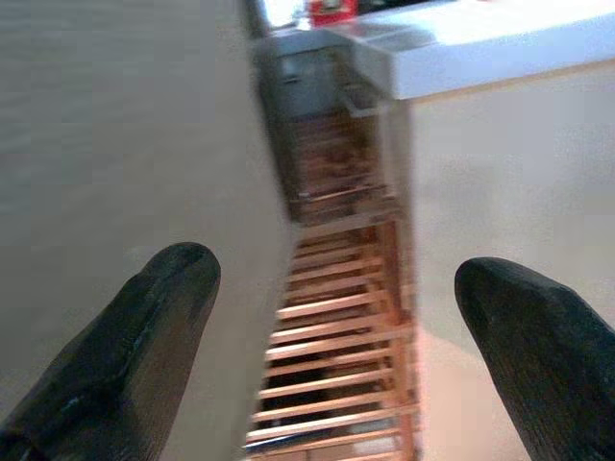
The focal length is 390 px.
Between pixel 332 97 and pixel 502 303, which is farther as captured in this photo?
pixel 332 97

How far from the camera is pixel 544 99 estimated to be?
0.342m

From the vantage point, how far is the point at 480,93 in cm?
33.6

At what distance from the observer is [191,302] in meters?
0.086

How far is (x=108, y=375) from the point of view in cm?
5.7

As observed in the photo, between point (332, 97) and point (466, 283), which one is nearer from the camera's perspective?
point (466, 283)

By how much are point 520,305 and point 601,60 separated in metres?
0.355

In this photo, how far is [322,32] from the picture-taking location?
0.827 m

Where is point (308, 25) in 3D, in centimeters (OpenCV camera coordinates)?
(-0.4, -48.8, 93.1)

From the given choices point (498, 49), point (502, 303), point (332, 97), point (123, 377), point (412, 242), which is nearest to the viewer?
point (123, 377)

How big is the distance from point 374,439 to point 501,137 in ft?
2.312

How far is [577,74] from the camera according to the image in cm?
32.9

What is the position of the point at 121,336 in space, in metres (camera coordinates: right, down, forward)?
(-0.030, 0.017, 0.063)

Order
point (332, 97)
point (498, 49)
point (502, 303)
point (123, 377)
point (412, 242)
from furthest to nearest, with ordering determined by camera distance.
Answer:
point (332, 97) → point (412, 242) → point (498, 49) → point (502, 303) → point (123, 377)

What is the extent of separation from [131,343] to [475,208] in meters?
0.401

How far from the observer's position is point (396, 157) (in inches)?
16.21

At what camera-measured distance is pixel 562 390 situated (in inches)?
2.53

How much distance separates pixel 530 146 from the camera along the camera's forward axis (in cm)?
36.9

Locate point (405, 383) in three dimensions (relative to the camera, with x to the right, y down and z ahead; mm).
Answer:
(153, 249, 634)

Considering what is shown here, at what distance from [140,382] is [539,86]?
0.382 metres

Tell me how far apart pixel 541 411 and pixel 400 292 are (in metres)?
0.453

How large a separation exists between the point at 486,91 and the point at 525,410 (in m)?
0.322

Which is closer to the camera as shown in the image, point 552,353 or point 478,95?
point 552,353
